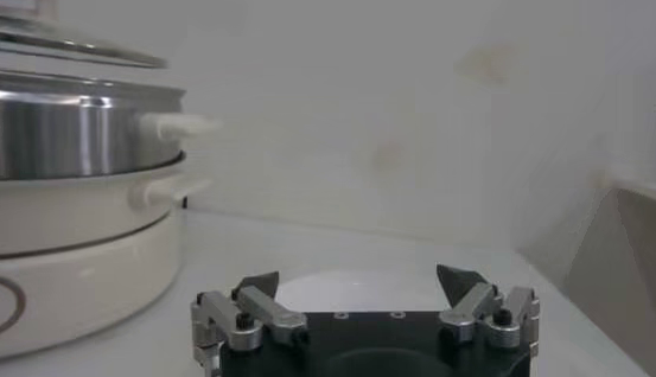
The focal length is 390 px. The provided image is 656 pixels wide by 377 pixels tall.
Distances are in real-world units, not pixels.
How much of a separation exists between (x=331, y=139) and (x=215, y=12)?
0.943 ft

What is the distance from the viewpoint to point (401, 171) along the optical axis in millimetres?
679

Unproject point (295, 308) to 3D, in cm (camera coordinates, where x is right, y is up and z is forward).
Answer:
(-3.3, -12.4, 40.6)

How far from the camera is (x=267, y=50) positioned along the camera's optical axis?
0.658 meters

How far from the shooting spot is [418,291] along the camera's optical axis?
48.0 centimetres

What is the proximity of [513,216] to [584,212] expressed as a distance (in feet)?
0.412

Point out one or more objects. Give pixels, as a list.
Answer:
- cover [49, 42]

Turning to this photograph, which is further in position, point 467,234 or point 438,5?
point 467,234

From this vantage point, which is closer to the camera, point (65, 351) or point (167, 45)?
point (65, 351)

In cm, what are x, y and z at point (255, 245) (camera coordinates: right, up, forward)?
(-10.8, -8.6, 59.1)

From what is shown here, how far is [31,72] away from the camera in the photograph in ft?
0.957

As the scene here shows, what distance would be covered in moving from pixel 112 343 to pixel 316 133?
0.434 m

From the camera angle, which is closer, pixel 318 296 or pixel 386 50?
pixel 318 296

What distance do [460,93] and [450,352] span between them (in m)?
0.576

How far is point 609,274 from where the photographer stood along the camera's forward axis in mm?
693

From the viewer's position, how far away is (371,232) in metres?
0.703

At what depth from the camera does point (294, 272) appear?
518mm

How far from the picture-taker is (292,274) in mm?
513
